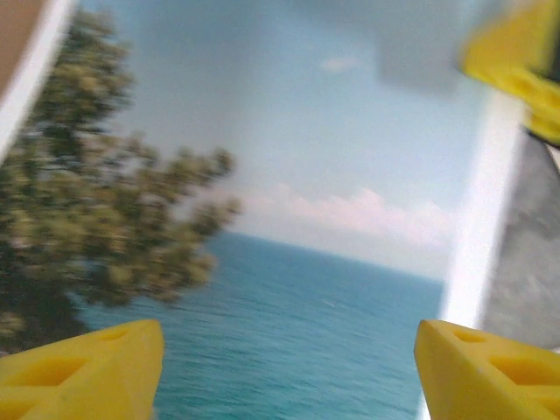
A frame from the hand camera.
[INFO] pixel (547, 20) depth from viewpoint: 13 cm
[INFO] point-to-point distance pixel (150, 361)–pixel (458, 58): 18 cm
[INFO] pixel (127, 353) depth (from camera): 8 cm
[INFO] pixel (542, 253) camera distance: 38 cm
